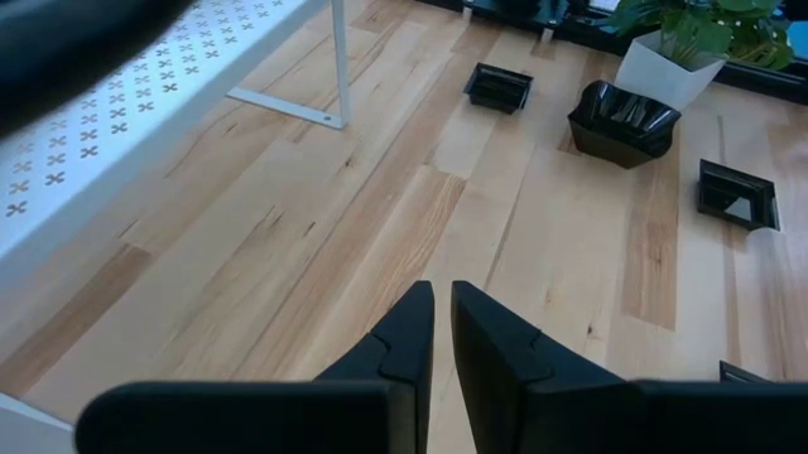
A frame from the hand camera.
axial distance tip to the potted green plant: 29 cm
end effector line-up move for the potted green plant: right: 25 cm / up: 10 cm
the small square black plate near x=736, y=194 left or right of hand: right
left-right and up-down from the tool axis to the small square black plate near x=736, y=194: right: 28 cm / down: 4 cm
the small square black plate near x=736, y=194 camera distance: 36 cm
